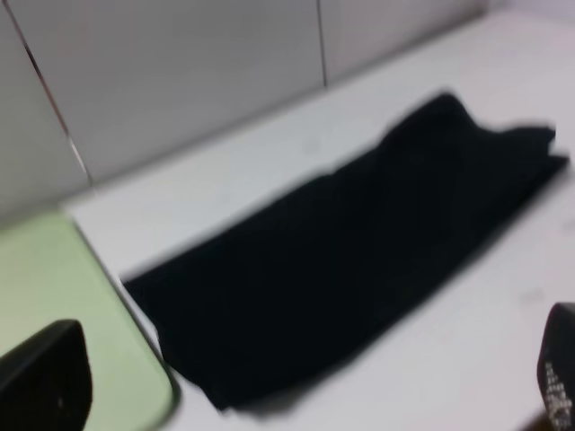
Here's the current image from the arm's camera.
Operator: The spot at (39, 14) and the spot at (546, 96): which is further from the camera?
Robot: The spot at (546, 96).
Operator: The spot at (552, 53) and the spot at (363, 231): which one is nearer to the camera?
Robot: The spot at (363, 231).
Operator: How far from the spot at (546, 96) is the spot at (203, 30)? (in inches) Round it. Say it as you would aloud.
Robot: Nineteen inches.
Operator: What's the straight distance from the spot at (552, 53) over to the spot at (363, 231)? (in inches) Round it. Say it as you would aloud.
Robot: Twenty inches.
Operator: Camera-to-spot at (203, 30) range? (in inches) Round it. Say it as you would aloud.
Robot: Twenty-nine inches.
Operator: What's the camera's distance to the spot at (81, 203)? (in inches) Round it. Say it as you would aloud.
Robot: Twenty-nine inches.
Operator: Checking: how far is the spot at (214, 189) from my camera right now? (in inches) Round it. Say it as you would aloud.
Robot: Twenty-eight inches.
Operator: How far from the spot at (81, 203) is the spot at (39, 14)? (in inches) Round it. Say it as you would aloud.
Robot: Ten inches.
